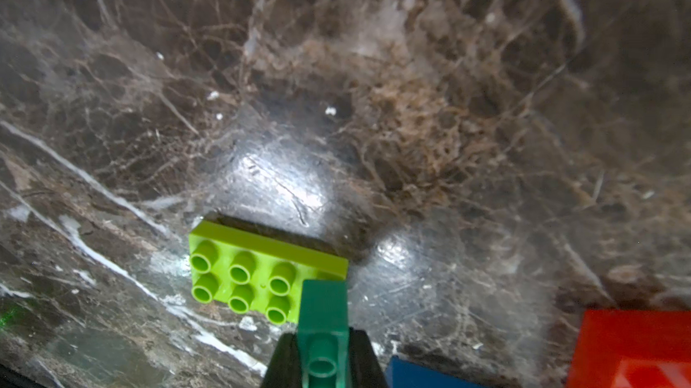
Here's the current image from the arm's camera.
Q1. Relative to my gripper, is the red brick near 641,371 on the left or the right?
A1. right

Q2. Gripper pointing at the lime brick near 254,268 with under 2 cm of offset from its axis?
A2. no

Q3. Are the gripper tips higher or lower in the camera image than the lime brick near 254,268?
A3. lower

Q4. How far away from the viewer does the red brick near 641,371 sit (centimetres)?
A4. 8.6 cm

